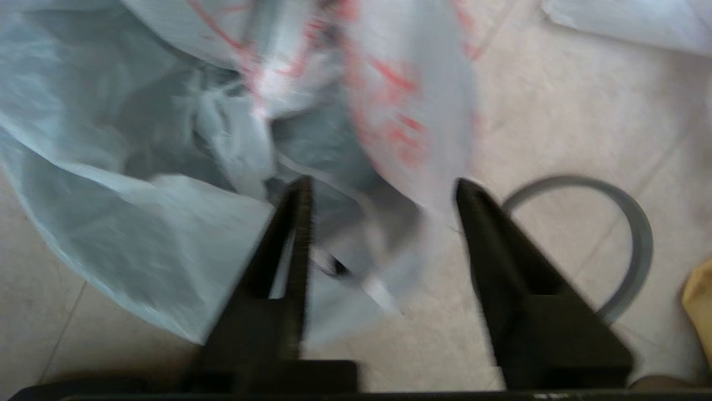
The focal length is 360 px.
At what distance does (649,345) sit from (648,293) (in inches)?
3.75

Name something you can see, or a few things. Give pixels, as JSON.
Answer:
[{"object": "grey hoop", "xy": [634, 223]}, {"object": "new bag", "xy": [389, 111]}, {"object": "yellow bag", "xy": [697, 301]}]

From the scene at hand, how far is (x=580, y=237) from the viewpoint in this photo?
0.51 meters

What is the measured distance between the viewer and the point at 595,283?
0.53 meters

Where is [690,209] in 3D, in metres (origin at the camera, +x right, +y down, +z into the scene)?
(0.454, 0.011, 0.484)

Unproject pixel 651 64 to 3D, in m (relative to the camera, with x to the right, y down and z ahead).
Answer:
(0.356, -0.166, 0.430)

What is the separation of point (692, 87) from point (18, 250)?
0.89 m

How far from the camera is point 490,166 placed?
1.535 ft

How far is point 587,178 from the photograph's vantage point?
1.546 feet

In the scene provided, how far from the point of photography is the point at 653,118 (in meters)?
0.44

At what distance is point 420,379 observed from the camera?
0.55 meters

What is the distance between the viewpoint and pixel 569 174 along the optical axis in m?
0.47

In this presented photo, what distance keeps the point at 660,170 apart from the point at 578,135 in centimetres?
12.5

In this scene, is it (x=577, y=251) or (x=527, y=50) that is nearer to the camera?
(x=527, y=50)

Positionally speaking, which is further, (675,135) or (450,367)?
(450,367)

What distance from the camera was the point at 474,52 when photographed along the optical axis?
16.86 inches

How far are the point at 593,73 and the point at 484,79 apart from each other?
0.436ft
